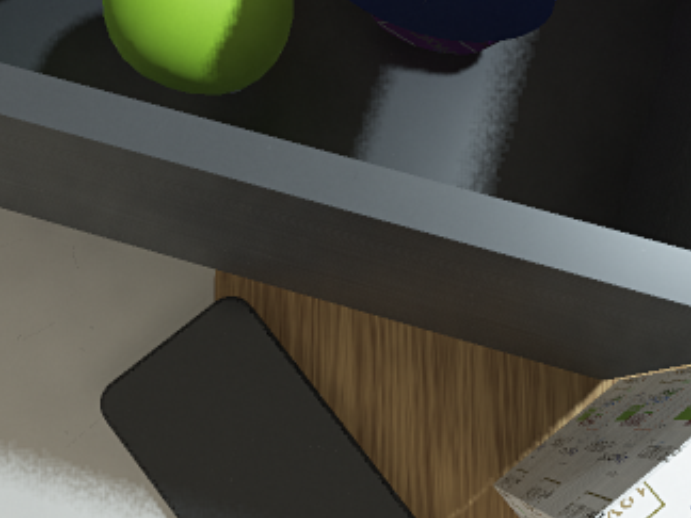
Query: How far is the phone at <282, 502> from me, looking through this camera?
A. 141 centimetres
B. 44 centimetres
C. 79 centimetres
D. 24 centimetres
Result: B
Query: Can you tell if pixel <419, 205> is more than 10 centimetres away from the camera?
A. No
B. Yes
Result: B
Query: closer to camera: pixel <508, 165> or pixel <139, 28>?
A. pixel <508, 165>
B. pixel <139, 28>
Result: B
